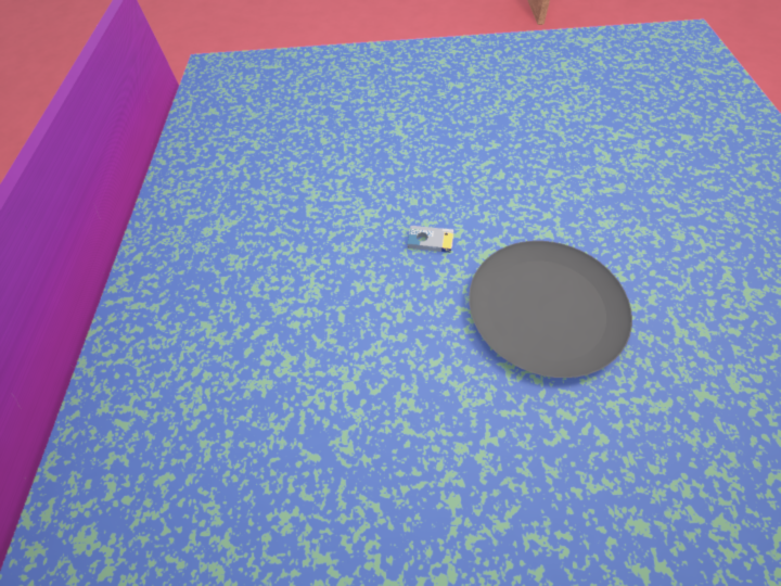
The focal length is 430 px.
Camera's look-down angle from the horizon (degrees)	58
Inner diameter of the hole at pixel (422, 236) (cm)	1.7
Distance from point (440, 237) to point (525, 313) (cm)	15.4
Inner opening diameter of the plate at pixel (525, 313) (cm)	19.1
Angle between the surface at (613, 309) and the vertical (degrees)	68
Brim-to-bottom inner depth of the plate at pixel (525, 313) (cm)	1.2
